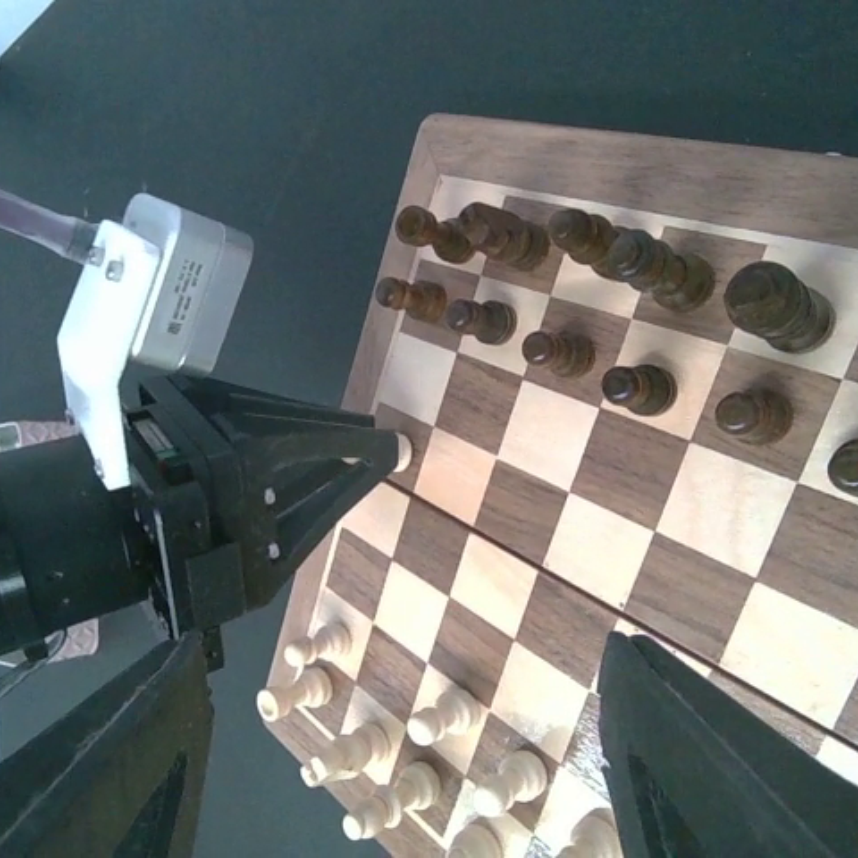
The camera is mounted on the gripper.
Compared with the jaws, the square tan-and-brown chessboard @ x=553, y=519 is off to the right.
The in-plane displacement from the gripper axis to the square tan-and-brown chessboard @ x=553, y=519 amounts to 5.2 cm right and 5.8 cm down.
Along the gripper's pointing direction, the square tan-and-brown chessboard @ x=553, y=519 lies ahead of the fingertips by 12.9 cm.
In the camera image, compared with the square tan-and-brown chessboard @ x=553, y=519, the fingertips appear lower.
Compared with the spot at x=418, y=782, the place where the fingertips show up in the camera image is higher.
